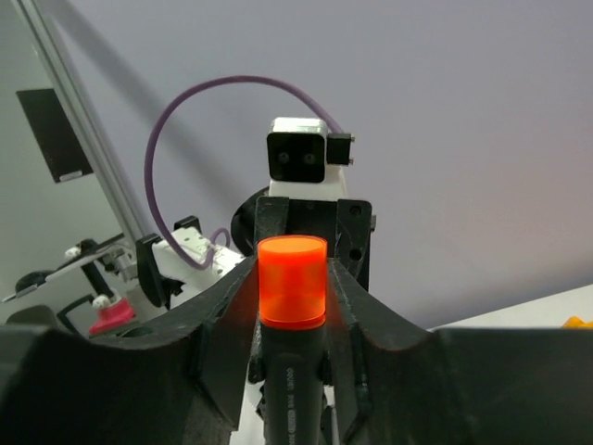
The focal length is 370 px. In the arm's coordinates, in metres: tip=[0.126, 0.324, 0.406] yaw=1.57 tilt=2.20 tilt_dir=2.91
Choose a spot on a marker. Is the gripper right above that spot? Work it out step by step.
Marker: pixel (291, 260)
Where the gripper would land: (290, 266)
Error right in the picture ~ 0.003 m
Error up in the picture ~ -0.014 m
Picture right, in the arm's axes = (cos(yaw), sin(yaw)) = (cos(1.57), sin(1.57)) = (0.001, 1.000)
Picture up, in the arm's axes = (-sin(yaw), cos(yaw)) = (-1.000, 0.001)
Move = error right * picture right + error up * picture up = 0.003 * (0.001, 1.000) + (-0.014) * (-1.000, 0.001) = (0.014, 0.003) m
Goal = tip + move = (0.126, 0.324) + (0.014, 0.003) = (0.140, 0.327) m
Length of the move = sqrt(0.014**2 + 0.003**2) = 0.014 m
Lined up (within 0.02 m)? 0.014 < 0.02, so yes
